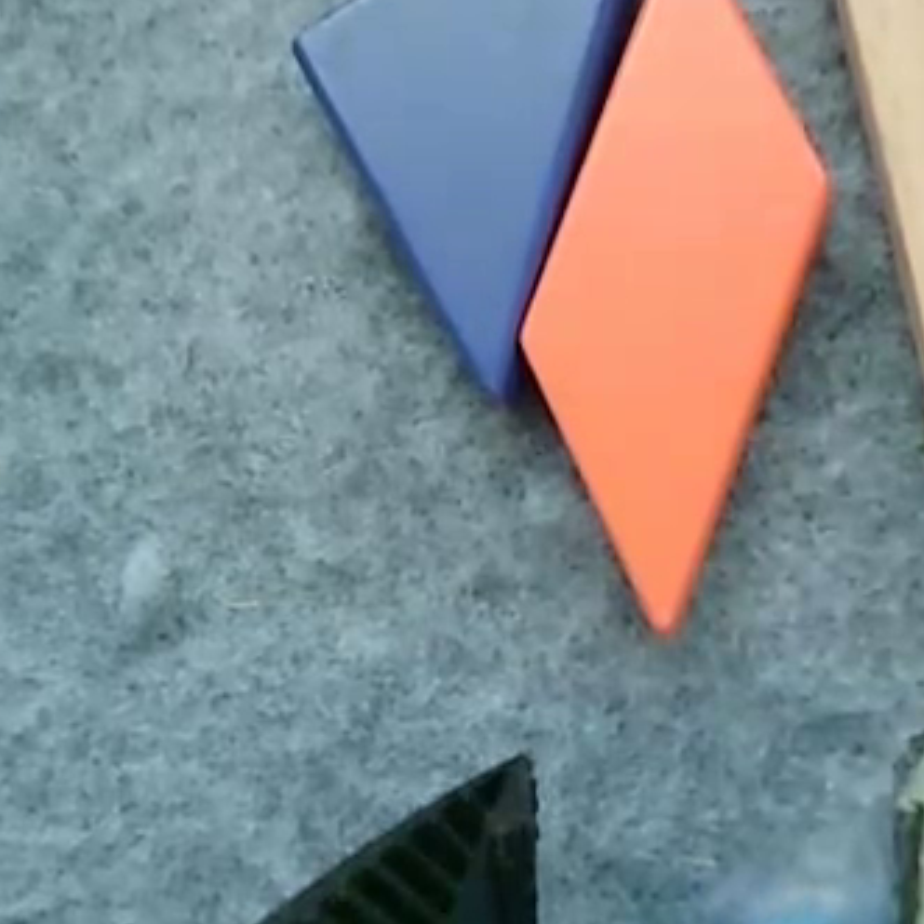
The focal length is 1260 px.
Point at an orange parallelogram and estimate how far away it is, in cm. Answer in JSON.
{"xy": [665, 302], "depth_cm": 12.4}
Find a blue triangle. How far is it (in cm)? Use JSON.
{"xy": [459, 79], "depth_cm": 12.9}
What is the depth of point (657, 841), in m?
0.130
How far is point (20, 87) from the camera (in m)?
0.149
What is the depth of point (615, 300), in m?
0.125
